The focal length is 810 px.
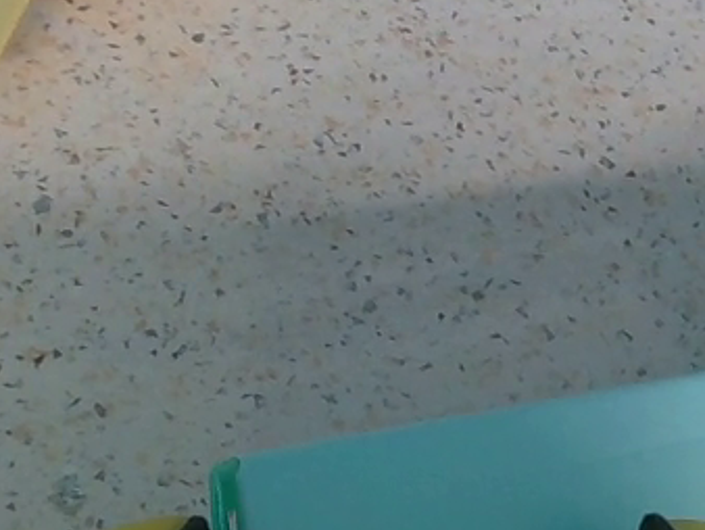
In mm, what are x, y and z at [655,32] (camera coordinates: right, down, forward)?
(97, -74, 251)

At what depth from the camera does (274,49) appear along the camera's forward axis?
232mm

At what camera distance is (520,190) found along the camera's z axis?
226 mm

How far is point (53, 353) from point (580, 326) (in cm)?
13.3

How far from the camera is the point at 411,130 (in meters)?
0.229

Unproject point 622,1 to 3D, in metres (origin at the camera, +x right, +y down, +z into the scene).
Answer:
(0.087, -0.085, 0.254)

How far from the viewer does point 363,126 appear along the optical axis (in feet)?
0.745

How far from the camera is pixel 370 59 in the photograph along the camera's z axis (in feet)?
0.769

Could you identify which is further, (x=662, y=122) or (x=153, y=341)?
(x=662, y=122)

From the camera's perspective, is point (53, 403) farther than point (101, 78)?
No

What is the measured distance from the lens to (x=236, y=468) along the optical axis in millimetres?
95

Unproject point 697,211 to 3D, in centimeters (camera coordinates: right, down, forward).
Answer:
(10.1, -1.6, 23.1)

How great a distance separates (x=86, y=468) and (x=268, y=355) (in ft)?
0.158

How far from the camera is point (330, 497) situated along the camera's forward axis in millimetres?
93

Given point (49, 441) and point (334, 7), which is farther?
point (334, 7)

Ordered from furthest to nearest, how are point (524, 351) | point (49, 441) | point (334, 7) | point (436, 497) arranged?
1. point (334, 7)
2. point (524, 351)
3. point (49, 441)
4. point (436, 497)

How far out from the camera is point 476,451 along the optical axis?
9.8 centimetres

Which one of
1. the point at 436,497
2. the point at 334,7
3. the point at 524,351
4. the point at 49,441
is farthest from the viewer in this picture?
the point at 334,7

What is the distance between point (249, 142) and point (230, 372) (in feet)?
0.205

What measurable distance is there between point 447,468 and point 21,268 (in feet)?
0.466

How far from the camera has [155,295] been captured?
0.204m

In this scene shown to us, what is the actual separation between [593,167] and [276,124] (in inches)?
3.60

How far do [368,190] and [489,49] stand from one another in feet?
0.201
